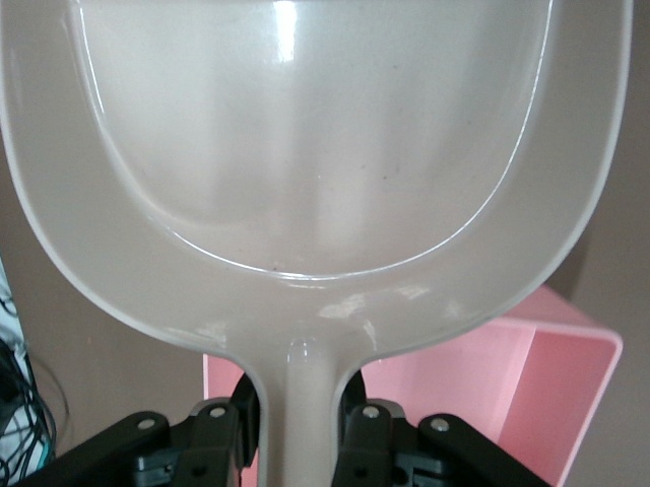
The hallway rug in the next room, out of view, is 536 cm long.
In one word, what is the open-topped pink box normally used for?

Storage

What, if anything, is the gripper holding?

It is holding the handle of a pale, glossy, dustpan-like scoop.

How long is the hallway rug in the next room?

The hallway rug is 536 cm long.

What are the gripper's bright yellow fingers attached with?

The fingers are black, not yellow.

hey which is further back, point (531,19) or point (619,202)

point (619,202)

